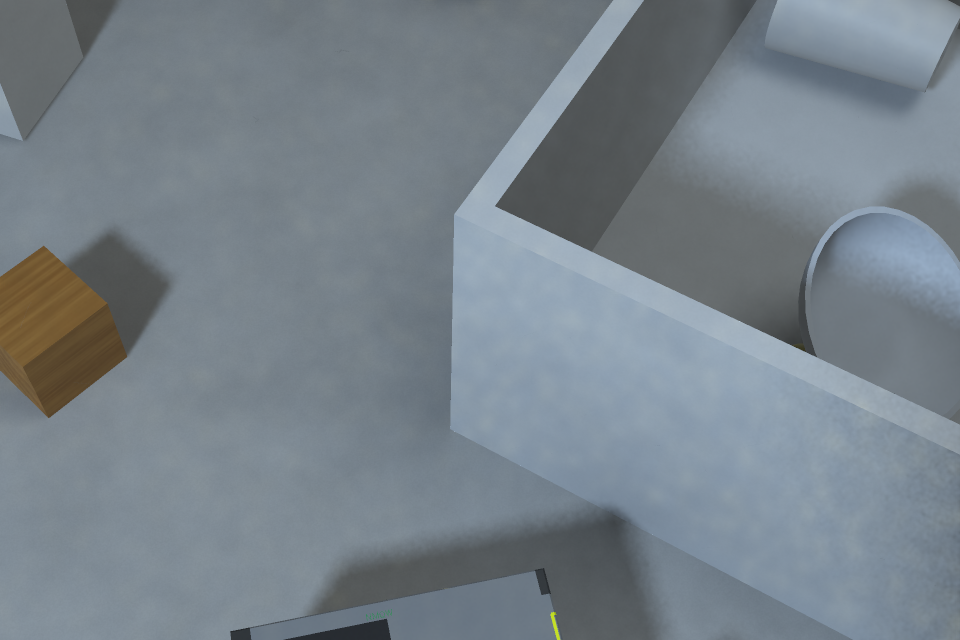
Tell me the distance from the viewpoint to point (x=725, y=56). [mm] Roughly is fine.
It's roughly 778 millimeters from the lens.
Check if point (x=834, y=361) is closer to camera than point (x=20, y=81). (yes/no)
yes
distance camera the bowl @ (x=886, y=306)
[mm] Roughly is fine.
I'd say 636 millimeters.
I want to know how far point (x=793, y=339) is from the camera. [mm] Roughly is fine.
That's 672 millimeters.
Compare the depth of the cube @ (x=54, y=332) and point (x=630, y=357). Which is farther?
The cube @ (x=54, y=332) is the farther one.
Depth estimate for point (x=450, y=619), please. [mm] Roughly is fine.
Somewhere near 509 millimeters.
At what distance from the camera does point (x=918, y=619) appear (mm)? Roughly is fine.
About 546 millimeters.
